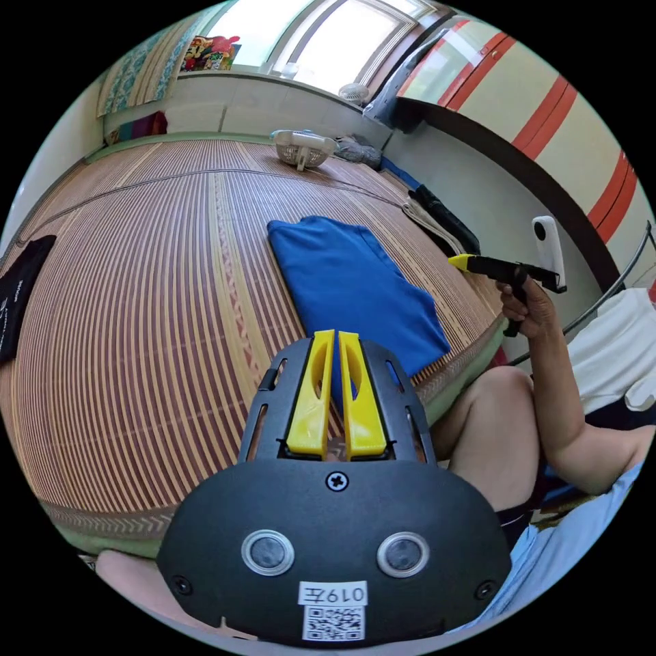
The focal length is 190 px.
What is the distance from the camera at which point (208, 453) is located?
0.189m

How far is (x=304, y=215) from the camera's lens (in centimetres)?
52.5

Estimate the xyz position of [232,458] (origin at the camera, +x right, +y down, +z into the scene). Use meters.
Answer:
(-0.131, 0.161, 0.202)

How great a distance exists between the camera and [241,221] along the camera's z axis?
401 millimetres

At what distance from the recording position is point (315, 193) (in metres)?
0.660

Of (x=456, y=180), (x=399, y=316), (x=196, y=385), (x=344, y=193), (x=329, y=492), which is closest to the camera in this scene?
(x=329, y=492)

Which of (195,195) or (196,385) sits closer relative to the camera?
(196,385)

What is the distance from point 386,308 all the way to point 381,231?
1.515ft

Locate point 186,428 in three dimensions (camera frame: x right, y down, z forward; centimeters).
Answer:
(-19.1, 12.1, 19.0)

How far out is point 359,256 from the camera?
18.43 inches

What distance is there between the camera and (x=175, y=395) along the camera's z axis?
20.0 centimetres

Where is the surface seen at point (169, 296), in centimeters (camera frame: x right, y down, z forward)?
(-27.3, -6.4, 25.0)

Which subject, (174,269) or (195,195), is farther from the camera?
(195,195)

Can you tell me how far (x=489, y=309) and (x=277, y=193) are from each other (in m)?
1.162

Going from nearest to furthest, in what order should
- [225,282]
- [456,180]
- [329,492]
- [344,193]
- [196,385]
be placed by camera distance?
1. [329,492]
2. [196,385]
3. [225,282]
4. [344,193]
5. [456,180]

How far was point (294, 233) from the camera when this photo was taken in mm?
398

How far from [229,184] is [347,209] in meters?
0.461

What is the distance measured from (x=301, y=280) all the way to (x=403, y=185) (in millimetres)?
2143

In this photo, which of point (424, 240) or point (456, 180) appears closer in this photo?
point (424, 240)

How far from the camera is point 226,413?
0.225 meters

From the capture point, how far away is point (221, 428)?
213 millimetres

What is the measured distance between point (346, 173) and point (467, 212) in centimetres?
142.5

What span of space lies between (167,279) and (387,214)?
983mm
